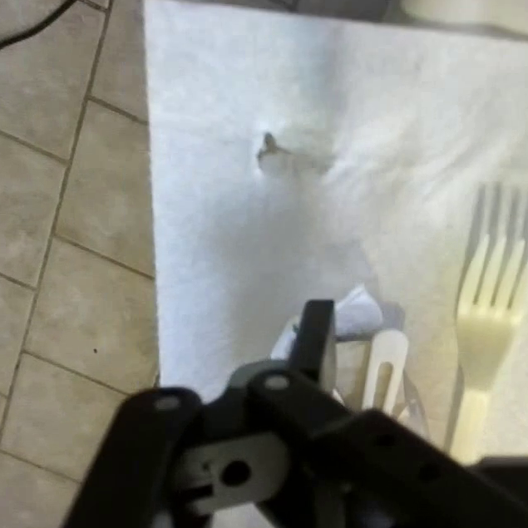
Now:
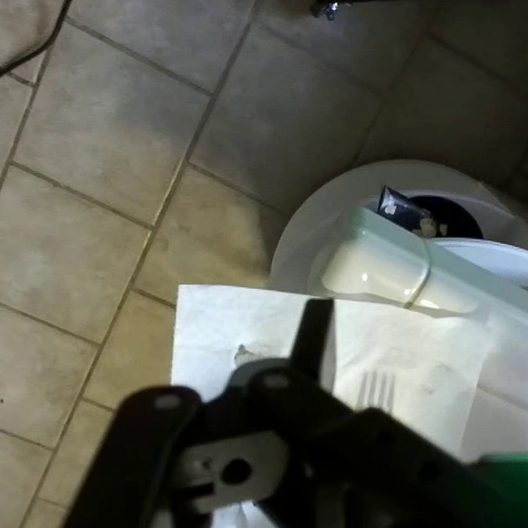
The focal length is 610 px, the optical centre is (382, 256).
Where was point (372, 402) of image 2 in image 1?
[495, 242]
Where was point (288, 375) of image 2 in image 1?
on the gripper
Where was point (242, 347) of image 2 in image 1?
[269, 139]
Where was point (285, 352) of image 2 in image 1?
[340, 142]
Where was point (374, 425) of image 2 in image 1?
on the gripper
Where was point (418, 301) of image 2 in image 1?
out of view
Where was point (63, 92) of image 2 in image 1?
[135, 17]
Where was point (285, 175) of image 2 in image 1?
hidden
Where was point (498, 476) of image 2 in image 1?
on the gripper
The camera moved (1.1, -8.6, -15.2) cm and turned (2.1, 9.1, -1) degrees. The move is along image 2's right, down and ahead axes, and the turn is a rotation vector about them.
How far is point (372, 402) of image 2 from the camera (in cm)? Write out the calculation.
In image 1: (495, 242)
Lens distortion: small
With the camera's turn undone = (495, 242) rotated by (-2.1, -9.1, 1) degrees = (397, 266)
Parallax in y = 266 − 402 = -136 px
Pixels from centre = 266 − 256 = 10 px
Depth = (focal length × move down − pixels from centre × move ahead) / parallax = (610 × (-8.6) − 10 × (-15.2)) / (-136) = (-5246 − (-152)) / (-136) = -5094 / (-136) = 37.5 cm
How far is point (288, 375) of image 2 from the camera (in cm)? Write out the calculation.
In image 1: it moves with the camera, so can't triangulate
Depth ≈ 11.8 cm
